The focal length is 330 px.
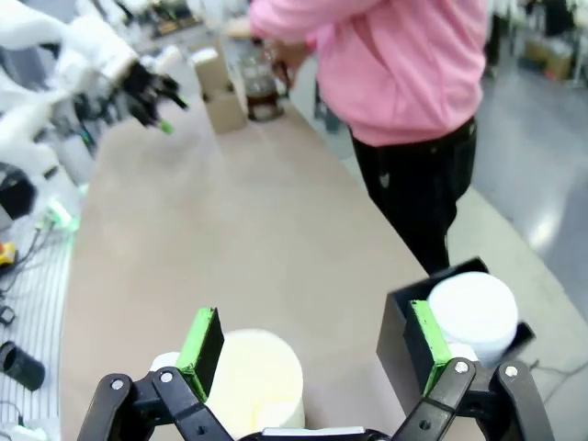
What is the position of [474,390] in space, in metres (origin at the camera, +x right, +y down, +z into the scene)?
(0.053, 0.048, 0.081)

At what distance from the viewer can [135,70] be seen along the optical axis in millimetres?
590

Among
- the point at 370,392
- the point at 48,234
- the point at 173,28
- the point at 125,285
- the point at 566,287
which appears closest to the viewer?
the point at 370,392

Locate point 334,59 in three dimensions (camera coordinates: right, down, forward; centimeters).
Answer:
(7.4, -31.0, 55.7)

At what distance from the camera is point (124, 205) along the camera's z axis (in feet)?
2.23

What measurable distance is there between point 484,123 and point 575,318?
176.2cm

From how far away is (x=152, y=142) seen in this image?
33.95 inches

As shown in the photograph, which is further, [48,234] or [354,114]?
[48,234]

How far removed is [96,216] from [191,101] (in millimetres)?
536

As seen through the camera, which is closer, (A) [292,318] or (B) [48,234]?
(A) [292,318]

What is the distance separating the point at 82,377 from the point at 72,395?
0.04 m

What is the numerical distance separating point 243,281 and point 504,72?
407.6cm

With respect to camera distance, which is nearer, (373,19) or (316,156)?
(373,19)

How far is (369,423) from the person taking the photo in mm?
336

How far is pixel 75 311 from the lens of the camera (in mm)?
494

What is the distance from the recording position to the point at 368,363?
390 mm

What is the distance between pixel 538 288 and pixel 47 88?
3738 millimetres

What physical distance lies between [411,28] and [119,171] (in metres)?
0.75

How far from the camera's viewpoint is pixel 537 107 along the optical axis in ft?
8.11

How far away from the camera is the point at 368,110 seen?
1.798ft

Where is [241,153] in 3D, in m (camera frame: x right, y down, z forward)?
(-0.122, -0.171, 0.748)

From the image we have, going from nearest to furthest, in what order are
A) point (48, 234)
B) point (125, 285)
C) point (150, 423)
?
1. point (150, 423)
2. point (125, 285)
3. point (48, 234)

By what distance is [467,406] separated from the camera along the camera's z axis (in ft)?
0.28
